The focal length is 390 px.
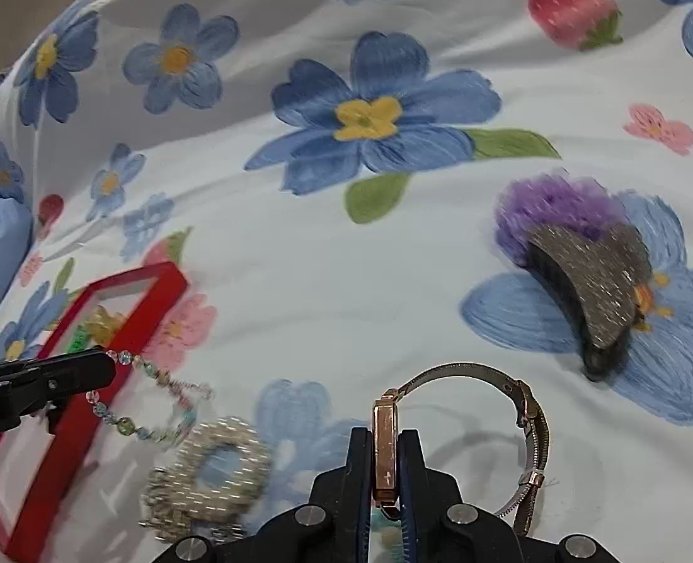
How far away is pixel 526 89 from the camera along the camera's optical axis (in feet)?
1.156

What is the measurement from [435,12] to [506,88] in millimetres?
135

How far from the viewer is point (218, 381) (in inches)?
9.00

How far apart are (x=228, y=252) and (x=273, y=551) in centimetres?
29.4

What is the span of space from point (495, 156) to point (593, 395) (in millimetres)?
229

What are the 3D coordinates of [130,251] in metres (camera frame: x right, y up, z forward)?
(-0.297, 0.050, 0.475)

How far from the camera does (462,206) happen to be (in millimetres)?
270

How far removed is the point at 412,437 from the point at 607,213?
0.172m

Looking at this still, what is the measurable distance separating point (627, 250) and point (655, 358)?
2.11 inches

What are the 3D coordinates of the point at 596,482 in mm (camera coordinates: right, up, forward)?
(97, -76, 113)

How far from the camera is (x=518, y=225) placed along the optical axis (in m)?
0.215

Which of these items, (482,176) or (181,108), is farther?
(181,108)

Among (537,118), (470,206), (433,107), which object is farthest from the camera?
(433,107)

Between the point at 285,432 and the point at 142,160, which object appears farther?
the point at 142,160

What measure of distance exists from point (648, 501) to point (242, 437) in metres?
0.192

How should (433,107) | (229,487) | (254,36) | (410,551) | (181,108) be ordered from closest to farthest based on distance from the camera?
(410,551) < (229,487) < (433,107) < (254,36) < (181,108)

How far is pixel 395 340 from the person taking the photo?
20.2 centimetres

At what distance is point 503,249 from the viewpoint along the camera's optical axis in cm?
23.0

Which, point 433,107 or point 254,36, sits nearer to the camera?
point 433,107

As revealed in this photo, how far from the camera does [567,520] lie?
0.107 m

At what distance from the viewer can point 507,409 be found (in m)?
0.151

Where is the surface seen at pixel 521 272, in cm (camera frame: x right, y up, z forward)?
(10.2, 0.8, 21.0)

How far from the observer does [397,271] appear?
0.243 m
